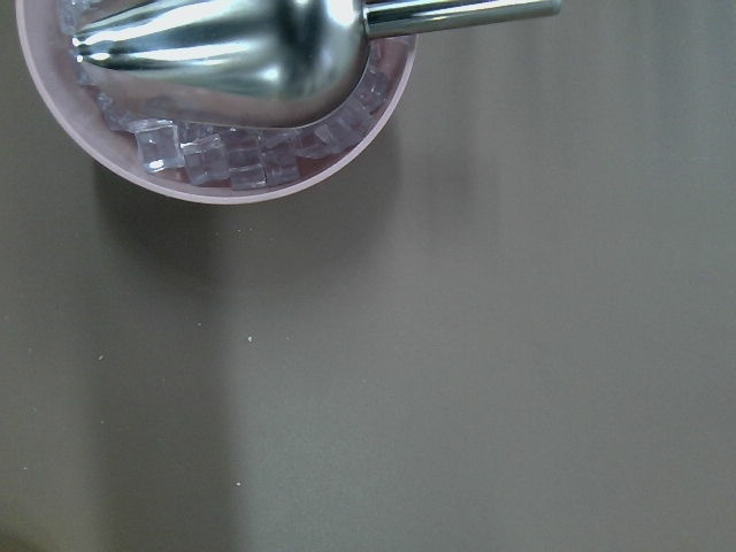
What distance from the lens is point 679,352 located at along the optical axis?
395mm

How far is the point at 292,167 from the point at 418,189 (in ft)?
0.325

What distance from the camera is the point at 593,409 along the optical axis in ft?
1.277

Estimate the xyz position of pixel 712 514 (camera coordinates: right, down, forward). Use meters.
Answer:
(0.259, 0.181, 0.399)

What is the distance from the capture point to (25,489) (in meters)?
0.351

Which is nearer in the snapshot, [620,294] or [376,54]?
[376,54]

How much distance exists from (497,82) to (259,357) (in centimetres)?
25.7

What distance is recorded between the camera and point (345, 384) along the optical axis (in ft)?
1.220

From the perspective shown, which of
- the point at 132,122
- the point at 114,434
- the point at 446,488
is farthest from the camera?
the point at 446,488

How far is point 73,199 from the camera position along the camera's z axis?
0.353 metres

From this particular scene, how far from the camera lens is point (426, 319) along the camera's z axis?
1.238ft

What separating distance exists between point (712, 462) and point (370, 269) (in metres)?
0.296

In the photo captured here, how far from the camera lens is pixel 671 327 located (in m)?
0.395

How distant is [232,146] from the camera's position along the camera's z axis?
31.0cm

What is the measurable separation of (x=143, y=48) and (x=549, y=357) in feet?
1.055

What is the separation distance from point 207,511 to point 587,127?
38.1 centimetres

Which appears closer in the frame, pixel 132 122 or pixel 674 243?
pixel 132 122

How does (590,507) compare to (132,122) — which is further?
(590,507)

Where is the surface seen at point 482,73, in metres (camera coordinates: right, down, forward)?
(0.081, -0.144, 0.379)

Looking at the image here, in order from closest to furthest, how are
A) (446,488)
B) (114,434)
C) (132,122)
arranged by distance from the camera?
(132,122) → (114,434) → (446,488)

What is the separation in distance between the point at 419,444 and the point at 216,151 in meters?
0.239

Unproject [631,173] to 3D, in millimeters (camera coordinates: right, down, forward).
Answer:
(193, -74, 391)

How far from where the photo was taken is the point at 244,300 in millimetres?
365
